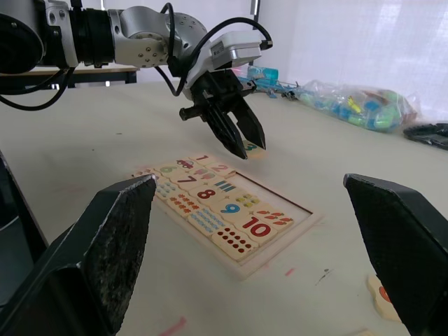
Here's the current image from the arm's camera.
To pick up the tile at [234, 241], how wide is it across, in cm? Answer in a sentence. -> The tile at [234, 241] measures 3.6 cm across.
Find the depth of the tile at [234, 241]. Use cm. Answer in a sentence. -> Along the camera's viewing axis, the tile at [234, 241] is 24.1 cm out.
